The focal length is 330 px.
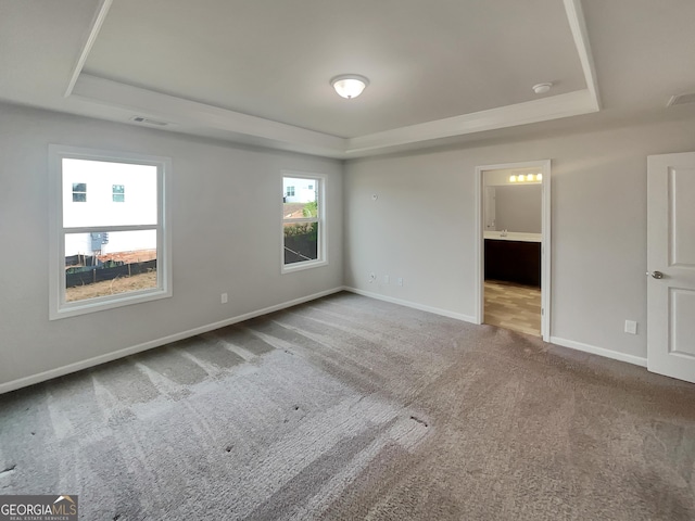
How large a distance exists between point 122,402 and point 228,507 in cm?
155

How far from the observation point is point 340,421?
2.41 meters

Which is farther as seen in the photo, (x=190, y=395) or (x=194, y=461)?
(x=190, y=395)

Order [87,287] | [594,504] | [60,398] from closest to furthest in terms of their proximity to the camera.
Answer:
1. [594,504]
2. [60,398]
3. [87,287]

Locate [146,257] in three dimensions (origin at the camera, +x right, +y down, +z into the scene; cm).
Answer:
(-231, -3, 378)

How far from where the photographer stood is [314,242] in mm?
5797

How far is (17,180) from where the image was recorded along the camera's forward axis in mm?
2826

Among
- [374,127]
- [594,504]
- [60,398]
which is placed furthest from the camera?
[374,127]

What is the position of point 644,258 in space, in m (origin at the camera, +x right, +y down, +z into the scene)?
(2.87, -0.02, 3.19)

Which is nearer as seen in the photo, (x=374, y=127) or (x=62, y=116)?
(x=62, y=116)

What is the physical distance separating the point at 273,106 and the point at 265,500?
3376 millimetres

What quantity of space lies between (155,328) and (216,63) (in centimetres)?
286

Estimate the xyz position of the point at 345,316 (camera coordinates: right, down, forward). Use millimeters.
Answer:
(-23, 804, 4746)

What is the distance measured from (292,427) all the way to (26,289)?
2.69 metres

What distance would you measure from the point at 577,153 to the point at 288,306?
13.8 ft

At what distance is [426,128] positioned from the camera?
161 inches

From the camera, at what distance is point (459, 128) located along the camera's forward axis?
3.79 metres

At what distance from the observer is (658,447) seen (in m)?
2.10

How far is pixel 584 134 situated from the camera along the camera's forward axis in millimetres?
3441

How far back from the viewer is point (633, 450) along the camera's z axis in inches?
81.6

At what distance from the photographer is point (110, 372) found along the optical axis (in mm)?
3156

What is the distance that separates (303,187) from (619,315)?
4.47 metres
